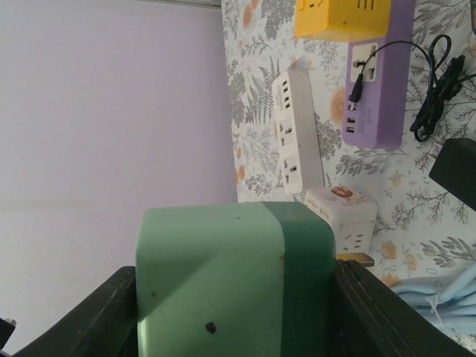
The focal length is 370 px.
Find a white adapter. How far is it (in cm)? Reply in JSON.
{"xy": [300, 160], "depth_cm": 44.8}
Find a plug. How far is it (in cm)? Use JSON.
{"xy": [471, 171], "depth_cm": 24.9}
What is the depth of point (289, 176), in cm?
47.1
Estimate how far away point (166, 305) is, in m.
0.081
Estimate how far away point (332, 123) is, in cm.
43.4
